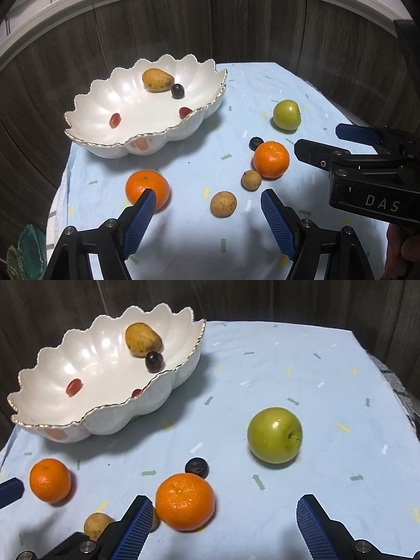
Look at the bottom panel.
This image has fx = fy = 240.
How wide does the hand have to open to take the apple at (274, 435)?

About 0.047 metres.

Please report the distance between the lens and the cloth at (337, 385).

About 0.274 metres.

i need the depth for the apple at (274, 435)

About 0.185 metres.

